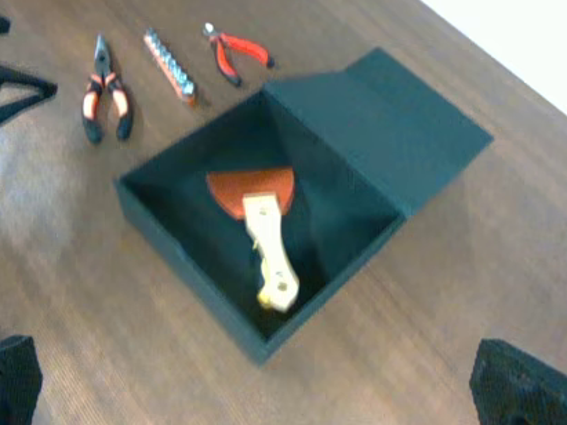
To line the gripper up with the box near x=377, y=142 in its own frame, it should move 130mm right and 77mm down.
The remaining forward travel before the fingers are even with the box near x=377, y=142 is 396mm.
